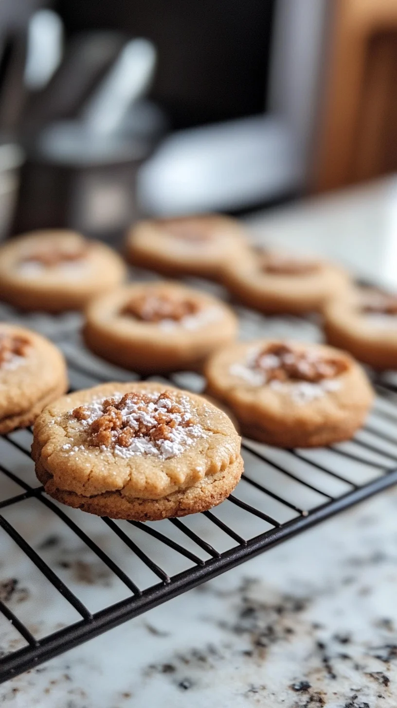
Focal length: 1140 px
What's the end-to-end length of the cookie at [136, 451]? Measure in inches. 2.8
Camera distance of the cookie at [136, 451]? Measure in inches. 14.9
